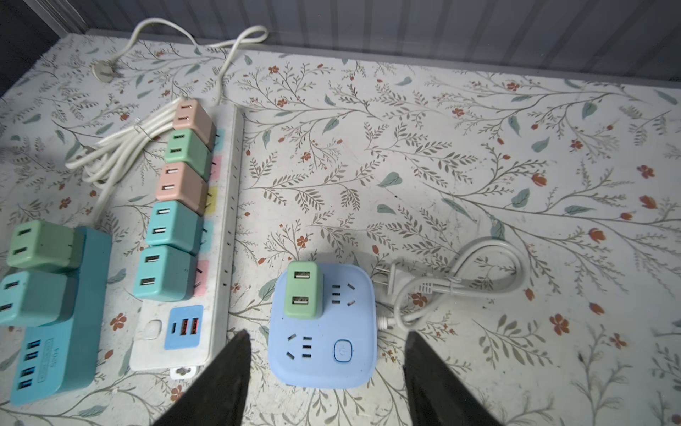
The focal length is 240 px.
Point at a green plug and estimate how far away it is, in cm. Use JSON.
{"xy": [302, 290], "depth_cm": 18.6}
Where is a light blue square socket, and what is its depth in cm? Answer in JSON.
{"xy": [323, 354], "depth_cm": 20.8}
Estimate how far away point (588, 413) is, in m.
0.198
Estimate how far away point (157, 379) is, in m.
0.238
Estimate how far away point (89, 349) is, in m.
0.245
